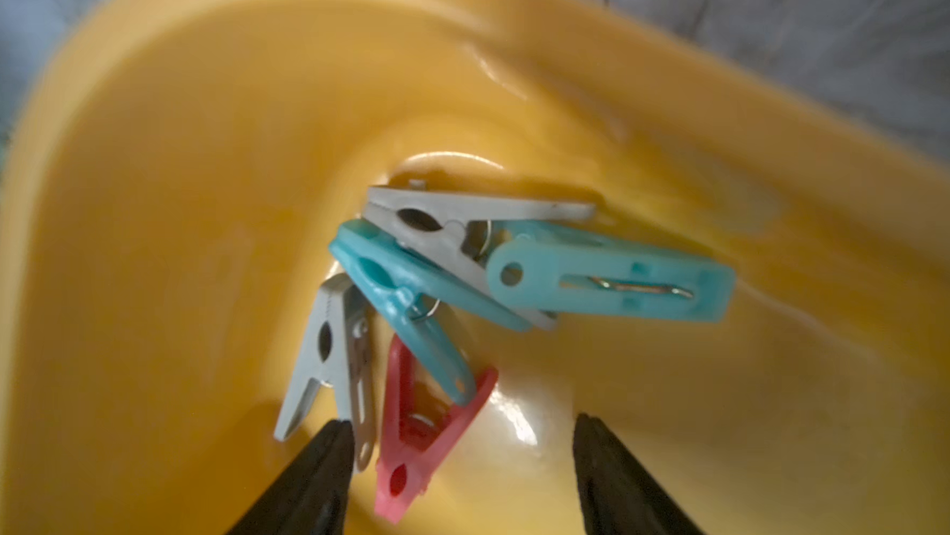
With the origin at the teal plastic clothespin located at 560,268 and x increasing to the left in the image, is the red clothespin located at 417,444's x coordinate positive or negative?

positive

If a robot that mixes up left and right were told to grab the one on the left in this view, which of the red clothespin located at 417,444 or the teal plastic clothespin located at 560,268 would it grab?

the teal plastic clothespin

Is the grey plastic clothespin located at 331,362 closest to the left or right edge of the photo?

left

